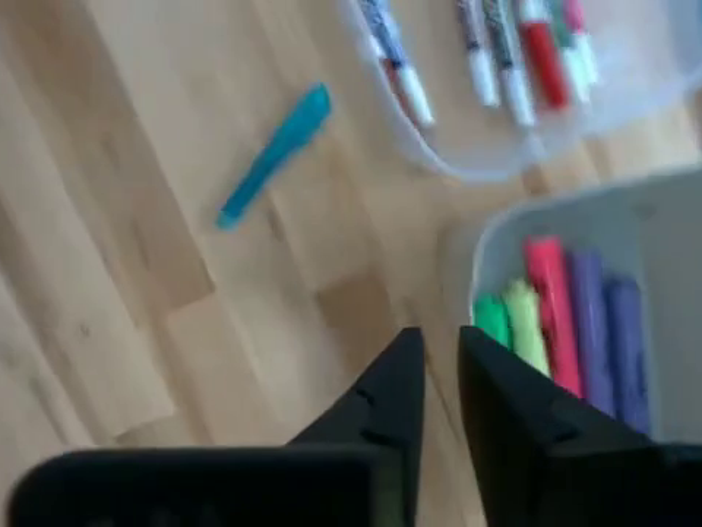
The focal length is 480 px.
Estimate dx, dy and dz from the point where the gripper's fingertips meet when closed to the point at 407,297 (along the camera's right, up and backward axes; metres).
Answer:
(0.010, 0.000, -0.153)

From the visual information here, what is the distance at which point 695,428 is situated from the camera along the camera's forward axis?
10.18 inches

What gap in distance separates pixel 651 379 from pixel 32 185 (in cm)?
35.5

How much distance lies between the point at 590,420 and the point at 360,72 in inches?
8.73

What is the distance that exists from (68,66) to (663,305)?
336 mm

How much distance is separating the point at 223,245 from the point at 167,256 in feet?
0.090

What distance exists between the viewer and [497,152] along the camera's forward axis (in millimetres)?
256

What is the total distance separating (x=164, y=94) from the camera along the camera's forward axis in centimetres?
23.9

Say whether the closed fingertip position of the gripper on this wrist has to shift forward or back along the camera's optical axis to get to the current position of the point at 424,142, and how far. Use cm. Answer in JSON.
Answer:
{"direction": "forward", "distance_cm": 14.4}

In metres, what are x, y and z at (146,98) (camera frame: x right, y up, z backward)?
(-0.098, 0.079, -0.239)

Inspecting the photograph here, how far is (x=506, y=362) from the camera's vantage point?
0.082m

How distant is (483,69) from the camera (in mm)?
242

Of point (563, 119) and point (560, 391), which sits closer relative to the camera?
point (560, 391)

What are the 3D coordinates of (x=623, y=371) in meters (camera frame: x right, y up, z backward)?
(0.156, -0.062, -0.257)

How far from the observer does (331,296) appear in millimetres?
257

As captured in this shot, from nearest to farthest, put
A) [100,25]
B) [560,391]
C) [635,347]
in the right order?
[560,391] < [100,25] < [635,347]

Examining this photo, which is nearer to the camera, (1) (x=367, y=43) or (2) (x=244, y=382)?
(1) (x=367, y=43)

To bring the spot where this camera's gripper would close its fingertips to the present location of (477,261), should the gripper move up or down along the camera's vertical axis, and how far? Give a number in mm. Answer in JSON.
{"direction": "up", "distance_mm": 20}

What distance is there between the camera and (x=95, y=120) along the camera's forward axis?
0.780ft

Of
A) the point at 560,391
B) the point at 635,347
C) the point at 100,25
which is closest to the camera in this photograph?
the point at 560,391

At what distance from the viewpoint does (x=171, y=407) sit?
0.839 feet

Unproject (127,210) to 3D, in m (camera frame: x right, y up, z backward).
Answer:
(-0.108, 0.026, -0.243)

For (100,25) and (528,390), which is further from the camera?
(100,25)

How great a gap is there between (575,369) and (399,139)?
0.528ft

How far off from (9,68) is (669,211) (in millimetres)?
334

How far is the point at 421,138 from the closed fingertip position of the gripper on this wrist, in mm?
168

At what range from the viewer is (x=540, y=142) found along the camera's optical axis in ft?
0.844
